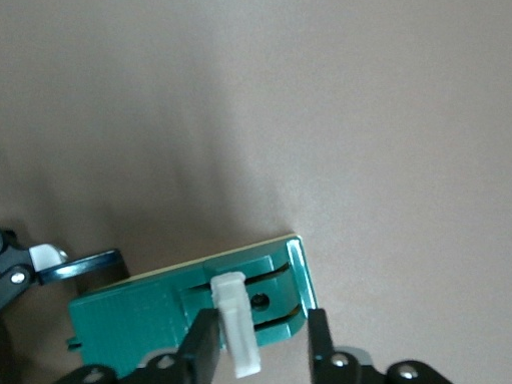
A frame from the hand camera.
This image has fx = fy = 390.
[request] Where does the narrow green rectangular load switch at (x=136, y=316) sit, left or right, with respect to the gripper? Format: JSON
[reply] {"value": "left"}
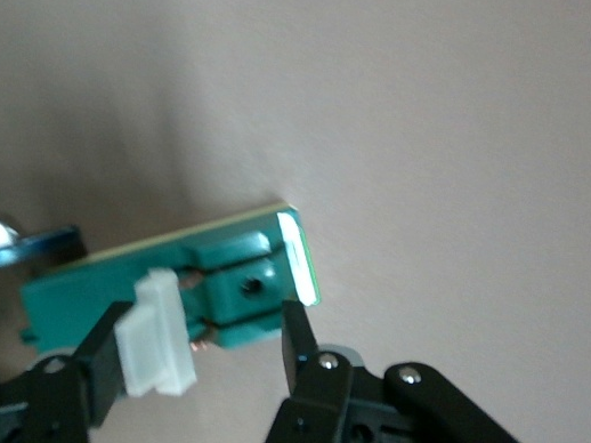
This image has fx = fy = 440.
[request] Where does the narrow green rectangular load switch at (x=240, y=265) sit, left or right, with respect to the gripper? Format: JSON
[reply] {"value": "right"}
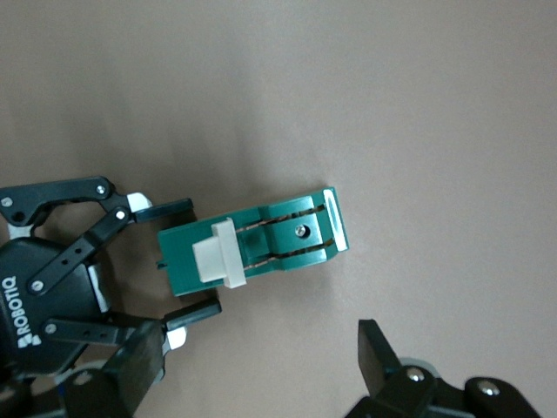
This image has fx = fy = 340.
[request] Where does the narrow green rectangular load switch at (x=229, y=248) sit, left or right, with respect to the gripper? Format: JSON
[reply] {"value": "left"}
